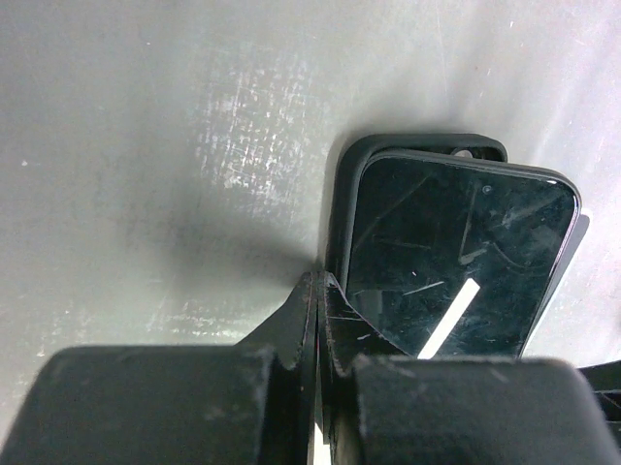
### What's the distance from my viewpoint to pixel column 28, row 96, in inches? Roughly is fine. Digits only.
3

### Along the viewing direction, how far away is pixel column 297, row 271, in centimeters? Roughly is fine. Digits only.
14

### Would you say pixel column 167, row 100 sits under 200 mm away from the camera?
yes

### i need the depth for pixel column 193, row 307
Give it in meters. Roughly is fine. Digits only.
0.13

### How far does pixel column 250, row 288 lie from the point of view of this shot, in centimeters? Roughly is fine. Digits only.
14

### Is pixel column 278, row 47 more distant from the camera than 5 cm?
yes

